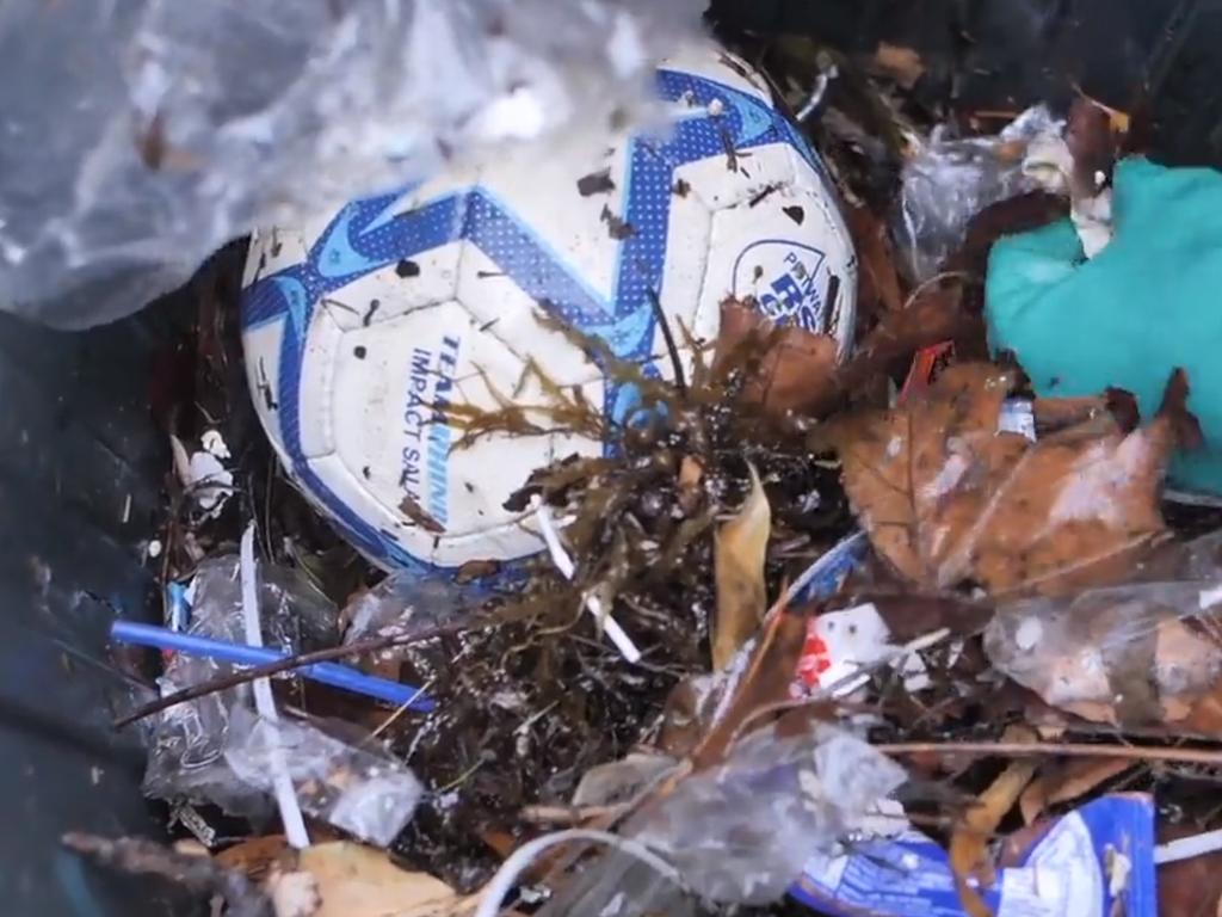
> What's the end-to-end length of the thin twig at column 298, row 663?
about 0.127 meters
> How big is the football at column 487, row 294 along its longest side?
about 0.197 meters
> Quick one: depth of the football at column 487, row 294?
about 0.723 meters
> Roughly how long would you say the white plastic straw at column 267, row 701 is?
about 0.109 meters
